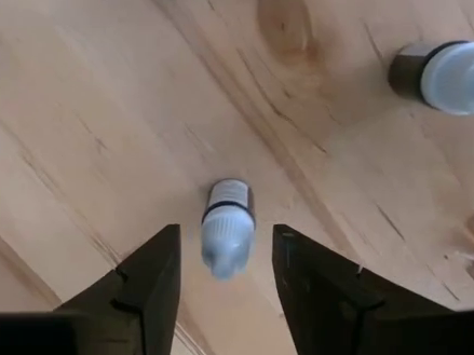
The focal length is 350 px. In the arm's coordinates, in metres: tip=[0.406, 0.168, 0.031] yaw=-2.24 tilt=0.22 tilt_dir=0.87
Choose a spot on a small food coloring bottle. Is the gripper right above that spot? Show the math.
Small food coloring bottle: pixel (226, 226)
Where the gripper would land: (230, 237)
Offset right in the picture ~ -0.002 m
Offset up in the picture ~ 0.004 m
Picture right, in the arm's axes = (cos(yaw), sin(yaw)) = (cos(-2.24), sin(-2.24)) = (-0.620, -0.784)
Picture up, in the arm's axes = (-sin(yaw), cos(yaw)) = (0.784, -0.620)
Move = offset right * picture right + offset up * picture up = -0.002 * (-0.620, -0.784) + 0.004 * (0.784, -0.620) = (0.004, -0.001) m
New position = tip + move = (0.406, 0.168) + (0.004, -0.001) = (0.410, 0.167) m
Length of the move = sqrt(0.004**2 + (-0.001)**2) = 0.004 m
Lined up (within 0.02 m)? 0.004 < 0.02, so yes
